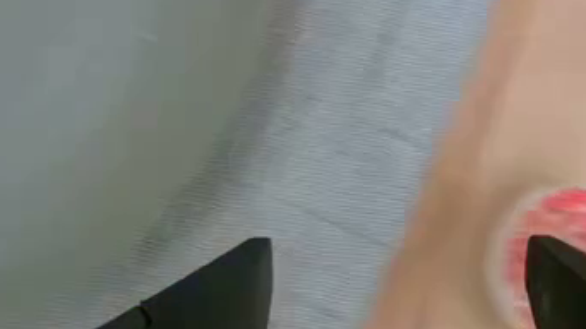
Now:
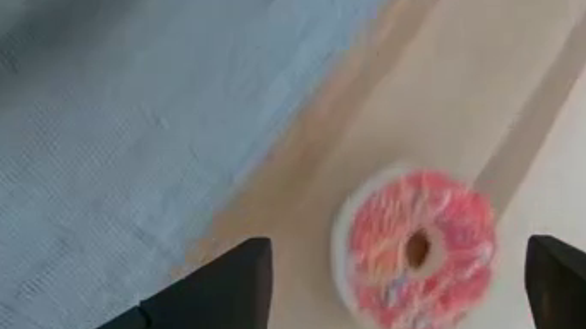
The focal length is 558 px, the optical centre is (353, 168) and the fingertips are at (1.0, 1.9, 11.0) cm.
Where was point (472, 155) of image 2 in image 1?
out of view
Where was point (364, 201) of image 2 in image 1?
[506, 234]
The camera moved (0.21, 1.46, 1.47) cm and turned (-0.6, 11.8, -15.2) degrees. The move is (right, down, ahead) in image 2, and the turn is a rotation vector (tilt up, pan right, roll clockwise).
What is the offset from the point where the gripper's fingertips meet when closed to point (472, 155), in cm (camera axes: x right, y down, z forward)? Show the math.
Match in image 1: out of view, so can't triangulate
Depth by eye ~ 17.1 cm
Right of the camera = (x - centre x) * depth / focal length = (472 - 353) * 17.1 / 558 = 3.6 cm
Down from the camera = (y - centre y) * depth / focal length = (155 - 168) * 17.1 / 558 = -0.4 cm
Offset = (right, down, depth) - fingertips = (3.6, -0.4, 17.1) - (1.0, 1.9, 11.0) = (2.6, -2.3, 6.1) cm
Between the fingers? no
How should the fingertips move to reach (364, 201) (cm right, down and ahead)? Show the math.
Match in image 1: (506, 234)
Lens distortion: small
With the camera's turn undone = (506, 234) rotated by (0.6, -11.8, 15.2) degrees = (368, 248)
Disparity in y = 248 - 201 = 47 px
Pixels from centre = 248 - 168 = 80 px
Depth = (focal length * move down - pixels from centre * move ahead) / disparity = (558 * 1.46 - 80 * 1.47) / 47 = (814.68 - 117.6) / 47 = 697.08 / 47 = 14.8 cm
Right of the camera = (x - centre x) * depth / focal length = (364 - 353) * 14.8 / 558 = 0.3 cm
Down from the camera = (y - centre y) * depth / focal length = (201 - 168) * 14.8 / 558 = 0.9 cm
Offset = (right, down, depth) - fingertips = (0.3, 0.9, 14.8) - (1.0, 1.9, 11.0) = (-0.7, -1.0, 3.8) cm
Between the fingers? no
